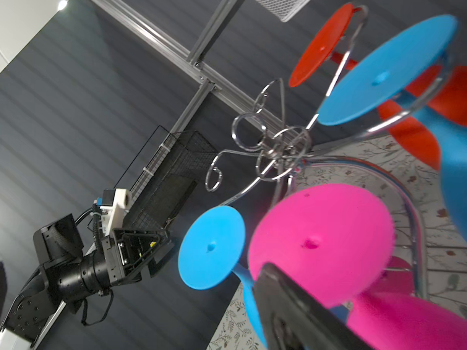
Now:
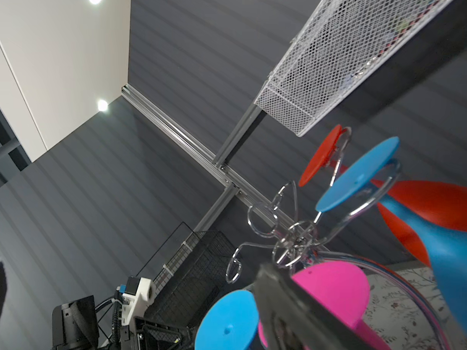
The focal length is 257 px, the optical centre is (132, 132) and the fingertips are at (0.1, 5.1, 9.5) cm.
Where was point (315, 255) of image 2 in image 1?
[304, 162]
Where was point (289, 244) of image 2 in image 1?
[277, 155]
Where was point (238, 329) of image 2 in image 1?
[222, 247]
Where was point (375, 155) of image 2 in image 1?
[409, 46]
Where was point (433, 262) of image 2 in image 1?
[448, 167]
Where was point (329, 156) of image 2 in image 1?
[332, 48]
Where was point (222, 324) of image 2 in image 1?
[205, 241]
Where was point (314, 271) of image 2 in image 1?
[312, 193]
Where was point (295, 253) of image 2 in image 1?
[284, 164]
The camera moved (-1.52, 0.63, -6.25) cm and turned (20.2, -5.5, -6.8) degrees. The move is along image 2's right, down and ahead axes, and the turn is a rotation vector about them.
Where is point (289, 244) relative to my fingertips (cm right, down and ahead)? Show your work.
Match in image 1: (277, 155)
Lens distortion: small, but non-square pixels can throw off triangulation
Depth ≈ 25.5 cm
Right of the camera ≈ 15.6 cm
Down from the camera ≈ 10.5 cm
From the fingertips = (right, down, depth) - fingertips = (15.6, 10.5, 25.5) - (0.1, 5.1, 9.5) = (15.5, 5.4, 16.0) cm
Between the fingers? no
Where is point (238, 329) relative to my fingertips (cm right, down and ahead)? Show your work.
Match in image 1: (222, 247)
Lens distortion: small
With the camera's turn undone = (222, 247) rotated by (-20.2, 5.5, 6.8) degrees = (257, 409)
Disparity in y = 409 - 329 = 80 px
Pixels from centre = 409 - 132 = 277 px
Depth = (focal length × move down - pixels from centre × move ahead) / disparity = (257 × 0.63 - 277 × (-6.25)) / 80 = (161.91 - (-1731.25)) / 80 = 1893.16 / 80 = 23.7 cm
Right of the camera ≈ 9.7 cm
Down from the camera ≈ 17.1 cm
From the fingertips = (right, down, depth) - fingertips = (9.7, 17.1, 23.7) - (0.1, 5.1, 9.5) = (9.6, 12.0, 14.2) cm
Between the fingers? no
